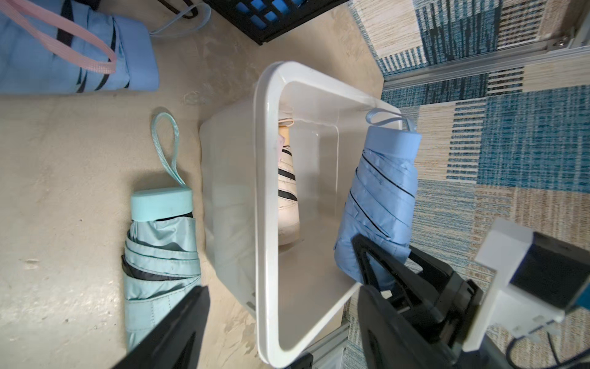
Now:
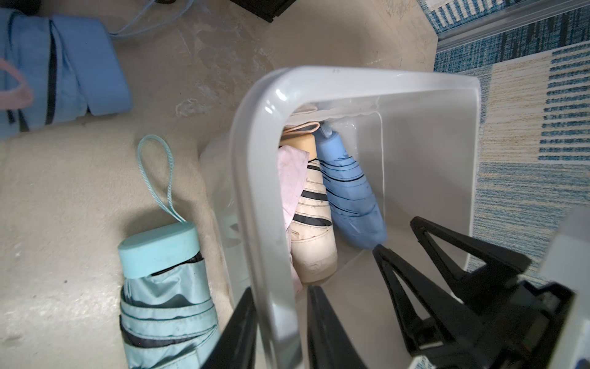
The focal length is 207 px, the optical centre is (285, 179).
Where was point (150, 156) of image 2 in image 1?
[160, 130]
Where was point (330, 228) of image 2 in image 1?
[295, 202]
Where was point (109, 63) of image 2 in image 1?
[149, 55]
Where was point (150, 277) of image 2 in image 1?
[155, 222]
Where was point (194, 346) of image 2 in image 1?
[183, 285]
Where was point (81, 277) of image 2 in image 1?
[94, 219]
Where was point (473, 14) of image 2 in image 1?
[408, 66]
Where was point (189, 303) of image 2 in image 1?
[182, 250]
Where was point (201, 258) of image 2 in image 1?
[193, 217]
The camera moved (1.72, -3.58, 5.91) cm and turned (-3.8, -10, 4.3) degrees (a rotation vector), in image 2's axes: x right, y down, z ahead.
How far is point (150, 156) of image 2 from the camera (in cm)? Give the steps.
In image 1: (160, 130)
Lens distortion: small
Without the rotation = (160, 130) rotated by (3.8, 10, -4.3) degrees = (200, 128)
Parallax in x = 200 − 150 = 50 px
Pixels from centre = 200 − 285 = -85 px
Depth = (focal length × move right − pixels from centre × move ahead) ÷ parallax = (207 × 1.72 − (-85) × 5.91) ÷ 50 = (356.04 − (-502.35)) ÷ 50 = 858.39 ÷ 50 = 17.2 cm
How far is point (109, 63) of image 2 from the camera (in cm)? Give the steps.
In image 1: (149, 55)
Lens distortion: small, but non-square pixels can throw off triangulation
Depth by eye ≈ 12.8 cm
